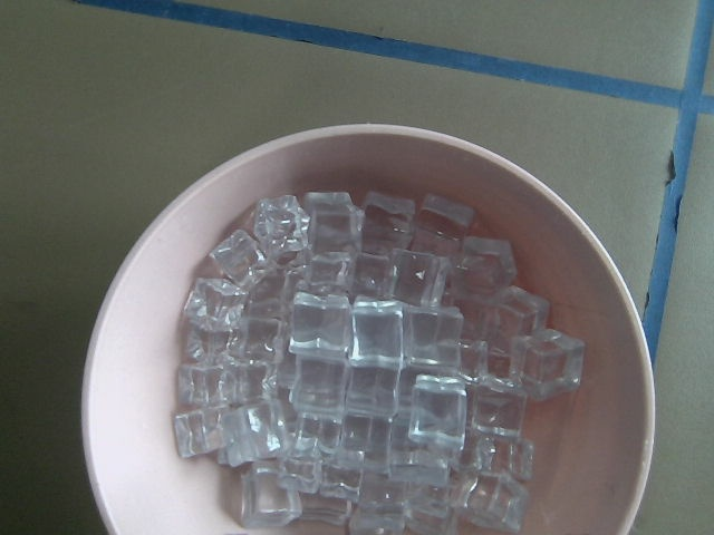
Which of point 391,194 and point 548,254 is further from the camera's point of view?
point 391,194

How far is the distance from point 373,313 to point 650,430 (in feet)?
0.365

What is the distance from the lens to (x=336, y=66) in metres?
0.284

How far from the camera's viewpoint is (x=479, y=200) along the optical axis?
216 millimetres

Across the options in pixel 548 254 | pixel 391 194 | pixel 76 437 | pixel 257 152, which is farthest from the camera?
pixel 76 437

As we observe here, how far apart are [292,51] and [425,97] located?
0.254 feet

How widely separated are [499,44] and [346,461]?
231 mm

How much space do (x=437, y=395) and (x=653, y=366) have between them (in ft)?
0.475

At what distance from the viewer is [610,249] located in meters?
0.284

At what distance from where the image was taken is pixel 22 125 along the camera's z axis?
0.284 metres

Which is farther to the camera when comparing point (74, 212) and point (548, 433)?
point (74, 212)

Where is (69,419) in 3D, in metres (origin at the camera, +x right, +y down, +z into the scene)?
(-0.159, 0.085, 0.283)

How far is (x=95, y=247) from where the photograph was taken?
0.932ft

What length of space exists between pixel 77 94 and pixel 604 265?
0.279 meters

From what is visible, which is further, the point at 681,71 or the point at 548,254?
the point at 681,71

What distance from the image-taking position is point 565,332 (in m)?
0.225

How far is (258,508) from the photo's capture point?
232 mm

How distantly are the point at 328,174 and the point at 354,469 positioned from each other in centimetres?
12.9

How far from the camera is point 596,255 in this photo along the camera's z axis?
7.22 inches

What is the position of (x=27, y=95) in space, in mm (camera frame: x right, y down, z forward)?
(-183, -94, 284)

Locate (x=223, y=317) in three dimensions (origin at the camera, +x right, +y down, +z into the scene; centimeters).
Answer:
(-6.1, 2.3, 23.3)

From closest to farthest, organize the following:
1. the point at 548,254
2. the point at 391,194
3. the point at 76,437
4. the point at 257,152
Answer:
1. the point at 257,152
2. the point at 548,254
3. the point at 391,194
4. the point at 76,437

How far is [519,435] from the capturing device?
229 mm
